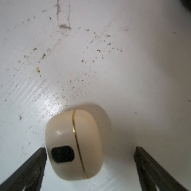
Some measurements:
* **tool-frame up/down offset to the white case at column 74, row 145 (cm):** 1.7 up
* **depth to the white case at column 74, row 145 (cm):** 8.1
